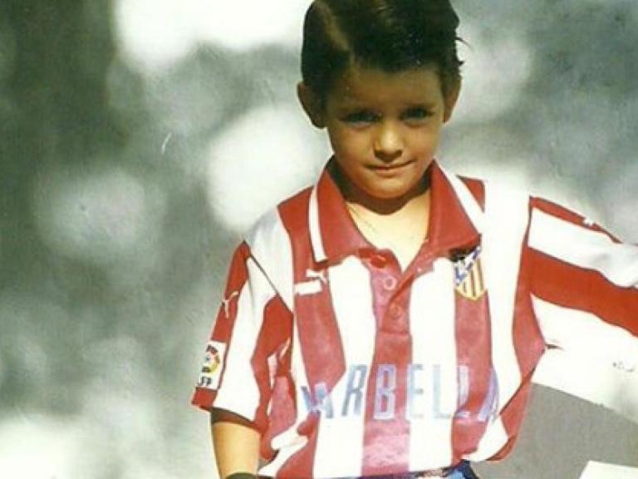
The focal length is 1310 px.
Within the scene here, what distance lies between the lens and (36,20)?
2.08 metres

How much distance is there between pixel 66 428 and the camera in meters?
2.12

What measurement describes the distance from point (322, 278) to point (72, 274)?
604 millimetres

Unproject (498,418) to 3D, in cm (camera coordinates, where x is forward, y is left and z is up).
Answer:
(166, -23, -23)

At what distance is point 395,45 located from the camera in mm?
1587

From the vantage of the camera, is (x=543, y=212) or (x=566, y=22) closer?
(x=543, y=212)

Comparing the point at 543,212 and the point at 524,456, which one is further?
the point at 524,456

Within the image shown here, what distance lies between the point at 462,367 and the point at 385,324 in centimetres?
11

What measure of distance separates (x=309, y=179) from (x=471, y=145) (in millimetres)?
260

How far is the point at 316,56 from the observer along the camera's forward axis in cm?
167

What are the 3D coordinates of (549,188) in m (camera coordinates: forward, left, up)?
(2.04, -0.36, 0.08)

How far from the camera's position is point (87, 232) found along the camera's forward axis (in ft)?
6.90

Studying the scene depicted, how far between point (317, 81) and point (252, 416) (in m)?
0.43

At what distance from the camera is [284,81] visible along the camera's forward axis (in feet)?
6.71

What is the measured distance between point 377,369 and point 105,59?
744 millimetres

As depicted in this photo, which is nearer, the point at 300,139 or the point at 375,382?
the point at 375,382

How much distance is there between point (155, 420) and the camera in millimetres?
2102

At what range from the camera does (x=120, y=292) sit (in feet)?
6.86

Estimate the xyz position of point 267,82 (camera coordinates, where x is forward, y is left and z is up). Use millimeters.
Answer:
(2046, 80, 245)

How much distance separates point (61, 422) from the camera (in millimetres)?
2123

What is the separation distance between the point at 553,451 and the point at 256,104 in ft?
2.38
